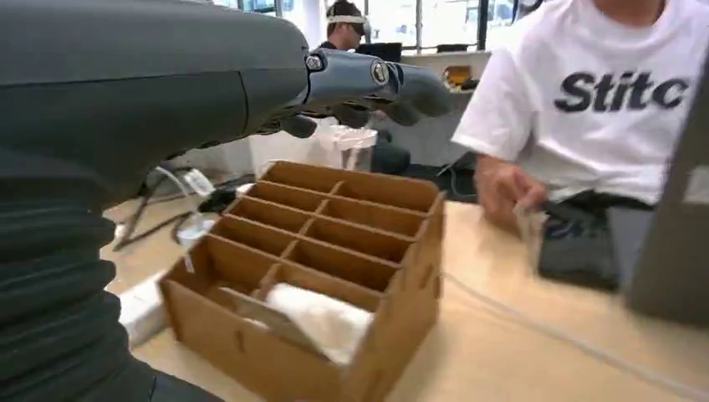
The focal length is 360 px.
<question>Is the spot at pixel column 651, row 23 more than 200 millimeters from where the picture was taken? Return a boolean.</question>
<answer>true</answer>
